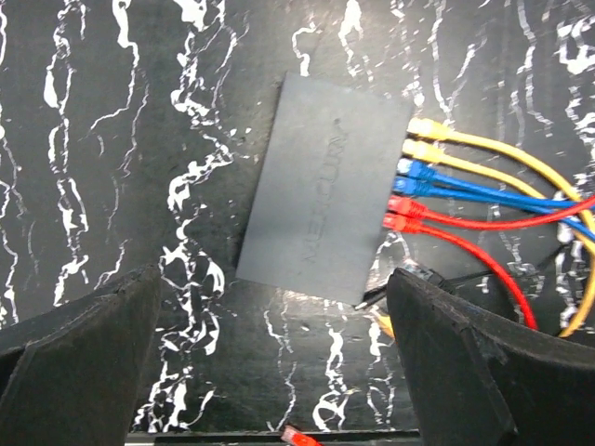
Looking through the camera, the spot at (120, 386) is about 10.9 cm away.
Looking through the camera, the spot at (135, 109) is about 31.0 cm away.
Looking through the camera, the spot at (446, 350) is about 9.9 cm away.
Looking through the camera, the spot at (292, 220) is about 30.3 cm away.
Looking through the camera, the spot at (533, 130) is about 33.8 cm away.
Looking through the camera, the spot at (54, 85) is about 30.3 cm away.
